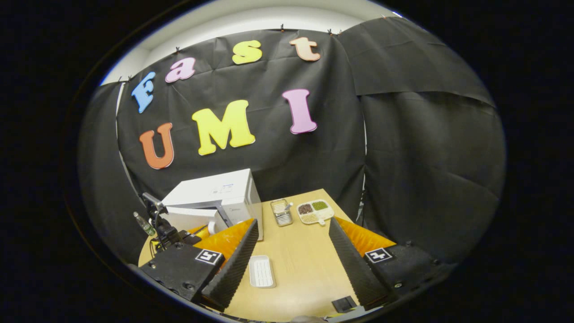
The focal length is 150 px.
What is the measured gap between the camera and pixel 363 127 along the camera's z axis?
0.87 m

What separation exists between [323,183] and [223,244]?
924 mm

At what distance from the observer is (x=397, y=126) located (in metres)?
0.59

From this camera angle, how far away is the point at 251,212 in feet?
1.53

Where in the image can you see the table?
[300, 264]

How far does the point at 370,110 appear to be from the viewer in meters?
0.75

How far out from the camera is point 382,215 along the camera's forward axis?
827 millimetres

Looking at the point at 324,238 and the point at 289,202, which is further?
the point at 289,202

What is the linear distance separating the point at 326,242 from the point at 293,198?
384 millimetres

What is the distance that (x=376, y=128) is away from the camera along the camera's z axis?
749 mm

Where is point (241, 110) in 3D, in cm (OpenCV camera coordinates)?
(-28.1, -36.8, 75.7)

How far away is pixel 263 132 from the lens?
2.650 feet

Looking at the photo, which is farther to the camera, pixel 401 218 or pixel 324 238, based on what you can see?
pixel 401 218

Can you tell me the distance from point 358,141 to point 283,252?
34.22 inches

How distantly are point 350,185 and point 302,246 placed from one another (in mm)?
703

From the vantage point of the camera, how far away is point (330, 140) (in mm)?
877

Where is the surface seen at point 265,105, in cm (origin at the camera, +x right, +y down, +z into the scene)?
(-14.3, -39.8, 77.1)

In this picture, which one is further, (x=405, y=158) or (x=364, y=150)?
(x=364, y=150)
